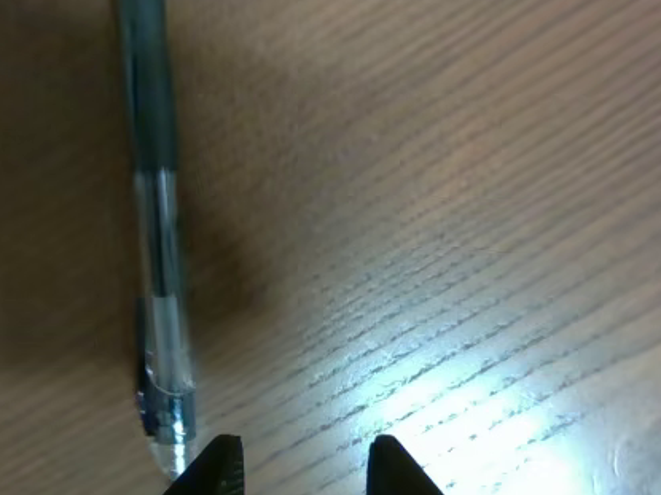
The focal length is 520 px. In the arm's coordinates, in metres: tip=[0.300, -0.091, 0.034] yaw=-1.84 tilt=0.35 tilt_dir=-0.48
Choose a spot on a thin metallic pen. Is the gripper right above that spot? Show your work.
Thin metallic pen: at (164, 390)
Spot straight below the gripper: (286, 386)
Error right in the picture ≈ -0.032 m
Error up in the picture ≈ -0.001 m
Picture right, in the arm's axes = (cos(yaw), sin(yaw)) = (cos(-1.84), sin(-1.84)) = (-0.266, -0.964)
Picture up, in the arm's axes = (-sin(yaw), cos(yaw)) = (0.964, -0.266)
Move = error right × picture right + error up × picture up = -0.032 × (-0.266, -0.964) + (-0.001) × (0.964, -0.266) = (0.008, 0.031) m
Target = tip + move = (0.300, -0.091) + (0.008, 0.031) = (0.308, -0.060) m
Distance to move = √(0.008² + 0.031²) = 0.032 m
Lined up (within 0.02 m)? 0.032 ≥ 0.02, so no
